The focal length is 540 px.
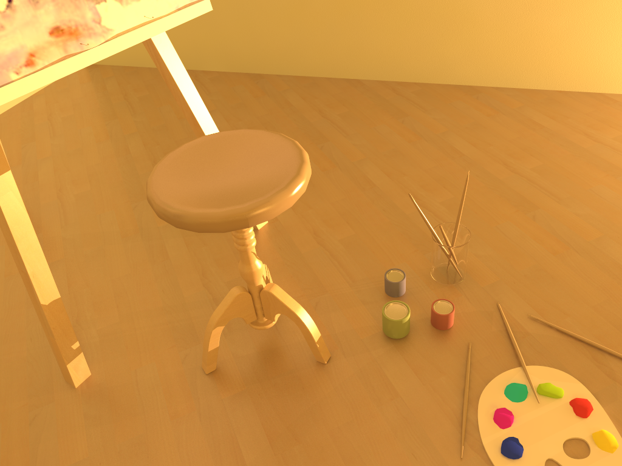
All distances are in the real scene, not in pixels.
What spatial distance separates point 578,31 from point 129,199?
6.40ft

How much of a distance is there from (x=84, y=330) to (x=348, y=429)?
83 cm

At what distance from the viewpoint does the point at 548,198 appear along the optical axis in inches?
71.6

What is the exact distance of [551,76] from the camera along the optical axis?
7.83 ft

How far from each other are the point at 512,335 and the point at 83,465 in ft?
3.54

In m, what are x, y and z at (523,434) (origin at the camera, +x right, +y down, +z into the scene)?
(0.46, 0.44, 1.18)

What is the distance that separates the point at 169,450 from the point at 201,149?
2.28 ft

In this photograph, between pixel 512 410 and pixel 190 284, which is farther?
pixel 190 284

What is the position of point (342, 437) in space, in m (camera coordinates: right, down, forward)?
(0.07, 0.46, 1.22)

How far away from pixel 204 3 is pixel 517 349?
3.96 feet

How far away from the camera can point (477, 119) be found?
2282 millimetres

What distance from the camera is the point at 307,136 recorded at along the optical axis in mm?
2322

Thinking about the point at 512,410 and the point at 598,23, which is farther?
the point at 598,23

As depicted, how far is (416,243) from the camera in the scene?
1.71 metres

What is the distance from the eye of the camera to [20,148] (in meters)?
2.51

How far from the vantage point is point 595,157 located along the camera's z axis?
1976 mm

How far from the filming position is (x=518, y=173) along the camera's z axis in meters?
1.95

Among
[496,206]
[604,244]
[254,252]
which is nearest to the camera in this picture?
[254,252]

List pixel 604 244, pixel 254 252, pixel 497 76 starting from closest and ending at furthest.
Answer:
pixel 254 252
pixel 604 244
pixel 497 76

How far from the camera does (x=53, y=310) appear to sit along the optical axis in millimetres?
1323

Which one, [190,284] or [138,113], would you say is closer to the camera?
[190,284]

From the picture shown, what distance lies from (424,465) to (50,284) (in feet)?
3.17

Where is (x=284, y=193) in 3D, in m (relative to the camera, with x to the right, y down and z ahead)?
(-0.05, -0.08, 1.03)
